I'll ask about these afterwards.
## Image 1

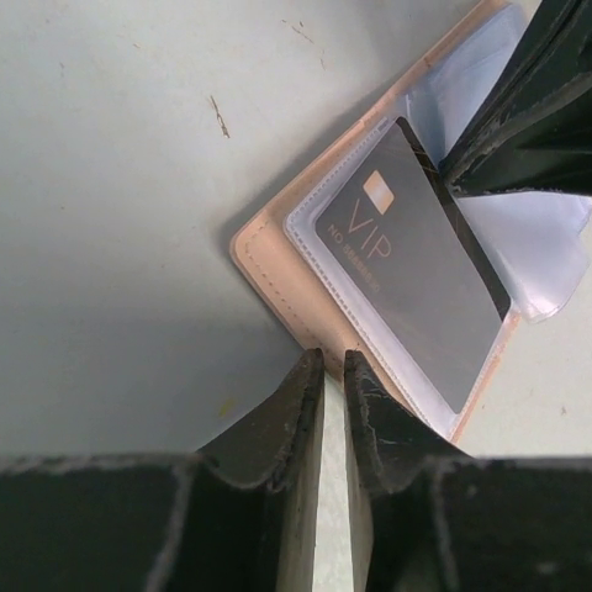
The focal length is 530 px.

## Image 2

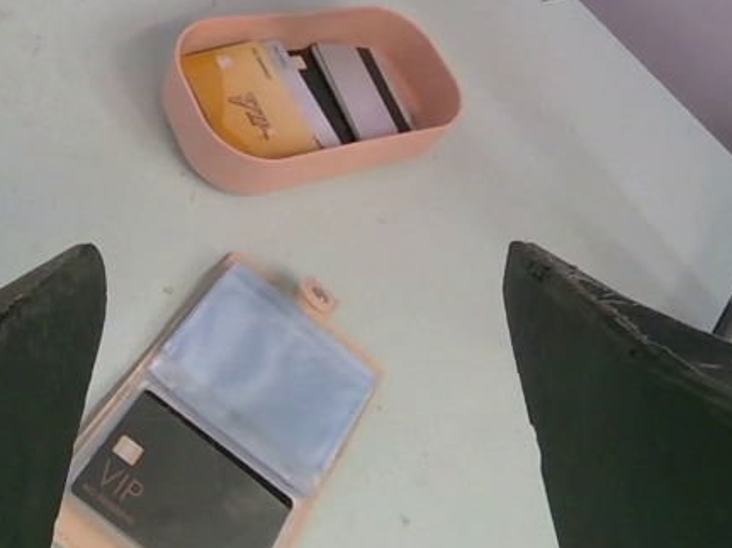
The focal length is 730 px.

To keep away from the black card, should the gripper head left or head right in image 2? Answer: Right
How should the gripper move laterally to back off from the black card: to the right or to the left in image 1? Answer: Left
